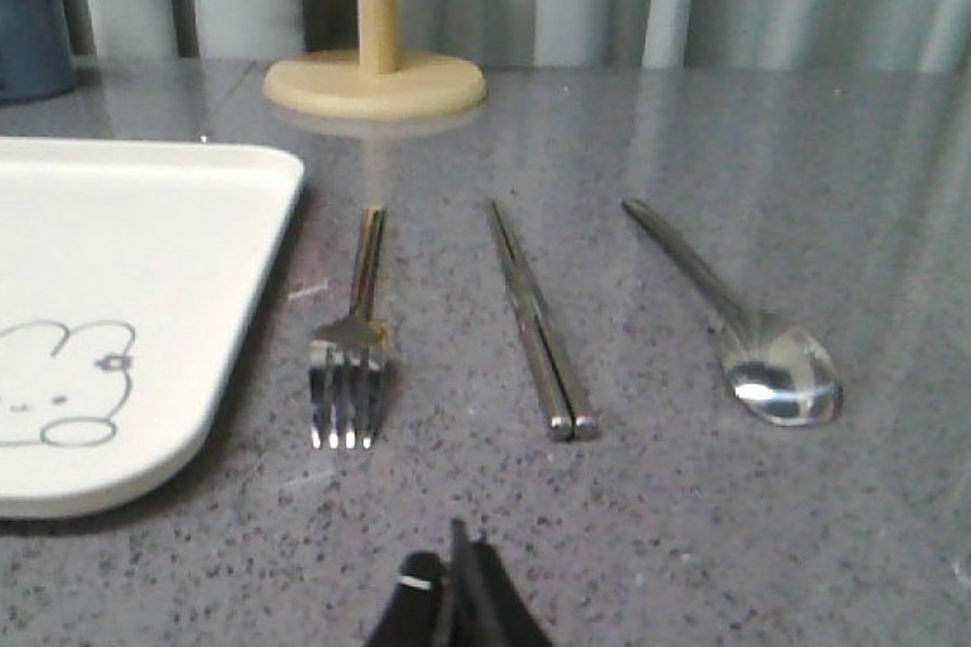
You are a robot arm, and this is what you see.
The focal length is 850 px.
Prompt: With a barrier placed midway between the fork handle @ 366,270 and the slim silver utensil @ 778,367, which side of it in the image, left or right, would the arm reach to grab the slim silver utensil @ 778,367?
Response: right

Prompt: Sweeping across the image from its right edge, which of the slim silver utensil @ 778,367 or the fork handle @ 366,270 would the gripper draw level with first?
Response: the slim silver utensil

